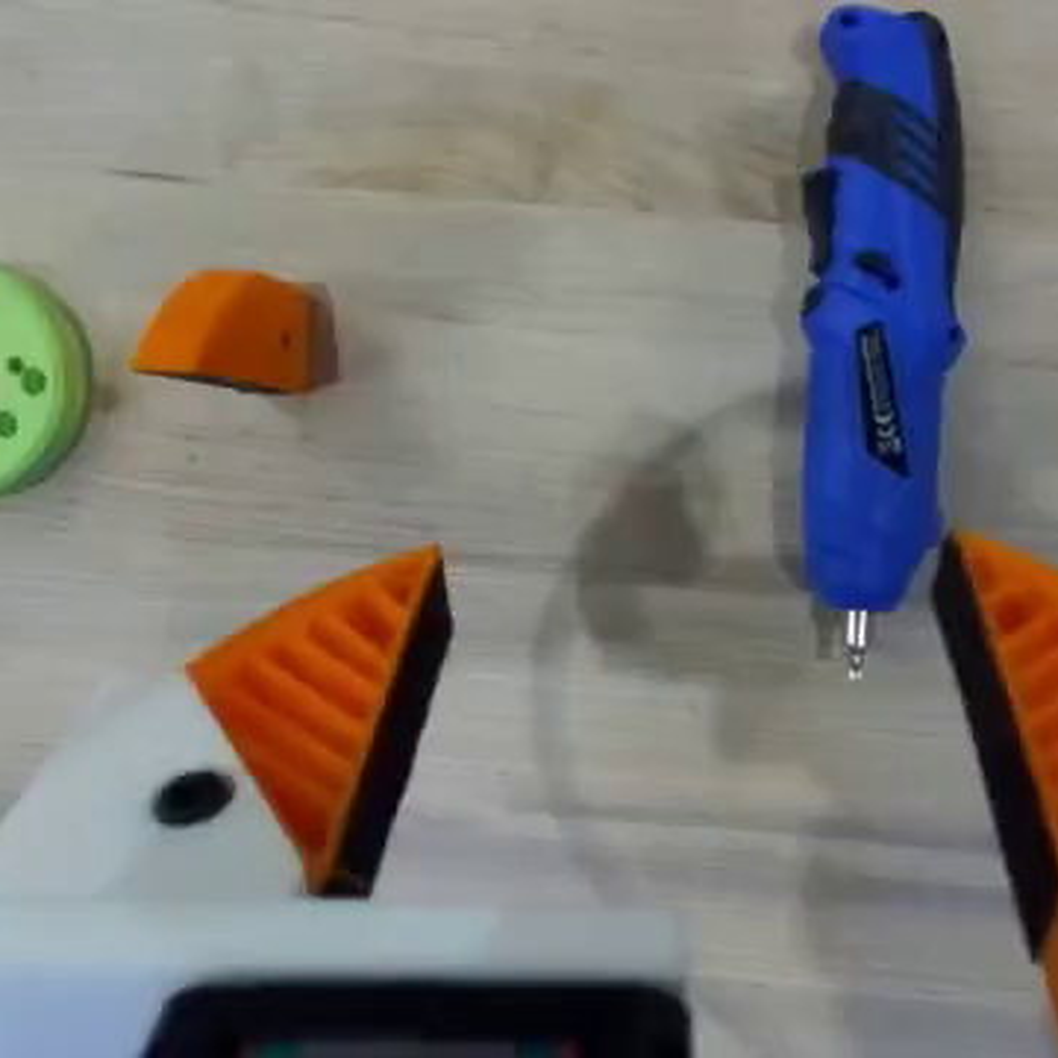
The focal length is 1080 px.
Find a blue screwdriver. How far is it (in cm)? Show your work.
Pixel: (880, 192)
Opposite edges: (809, 342), (962, 342)
Apparent span = 962 - 809 = 153 px
True span ≈ 5.2 cm
Depth = focal length · true span / apparent span = 1080 · 5.2 / 153 = 36.7 cm
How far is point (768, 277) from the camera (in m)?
0.397
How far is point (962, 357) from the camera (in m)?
0.395
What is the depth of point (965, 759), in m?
0.400
